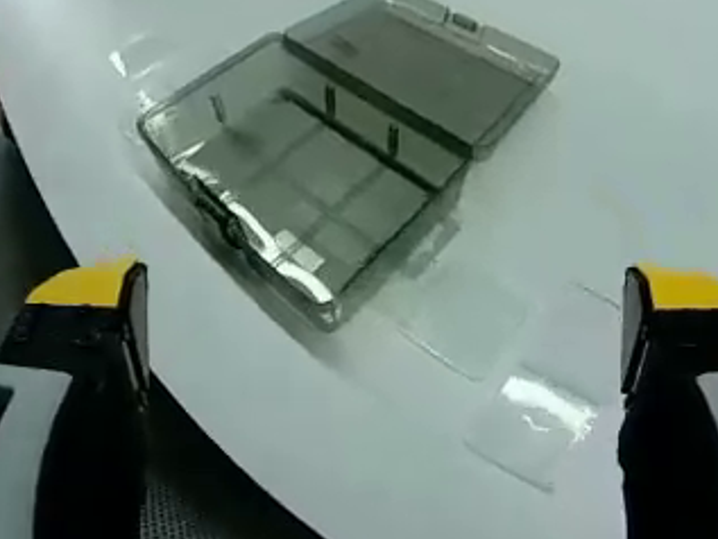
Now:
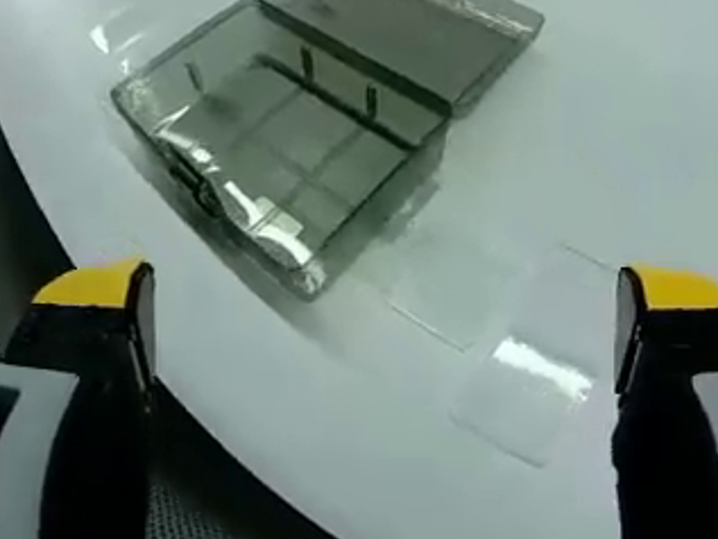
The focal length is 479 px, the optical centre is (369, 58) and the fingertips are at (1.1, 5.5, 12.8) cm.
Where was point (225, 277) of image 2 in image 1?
[246, 305]
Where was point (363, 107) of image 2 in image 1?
[385, 146]
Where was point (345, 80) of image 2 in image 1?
[367, 118]
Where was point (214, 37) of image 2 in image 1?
[238, 71]
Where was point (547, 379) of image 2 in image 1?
[555, 413]
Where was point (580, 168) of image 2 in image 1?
[592, 209]
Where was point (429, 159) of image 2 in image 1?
[447, 199]
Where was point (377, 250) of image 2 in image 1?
[396, 284]
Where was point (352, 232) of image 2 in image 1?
[374, 268]
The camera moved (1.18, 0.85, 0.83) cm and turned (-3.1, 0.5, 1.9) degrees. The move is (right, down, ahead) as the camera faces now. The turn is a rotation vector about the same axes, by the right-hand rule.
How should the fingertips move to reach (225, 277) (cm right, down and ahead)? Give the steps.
Match in image 1: (246, 305)
Lens distortion: too large to triangulate
Depth by eye ≈ 21.8 cm
Right of the camera ≈ -7.4 cm
Down from the camera ≈ 11.1 cm
Offset = (right, down, depth) - fingertips = (-7.4, 11.1, 21.8) - (1.1, 5.5, 12.8) = (-8.5, 5.6, 9.0) cm
Would closing now pinch that exact spot? no
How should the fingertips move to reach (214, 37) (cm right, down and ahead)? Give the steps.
Match in image 1: (238, 71)
Lens distortion: too large to triangulate
Depth by eye ≈ 30.0 cm
Right of the camera ≈ -10.1 cm
Down from the camera ≈ -1.4 cm
Offset = (right, down, depth) - fingertips = (-10.1, -1.4, 30.0) - (1.1, 5.5, 12.8) = (-11.2, -6.9, 17.2) cm
Would closing now pinch that exact spot? no
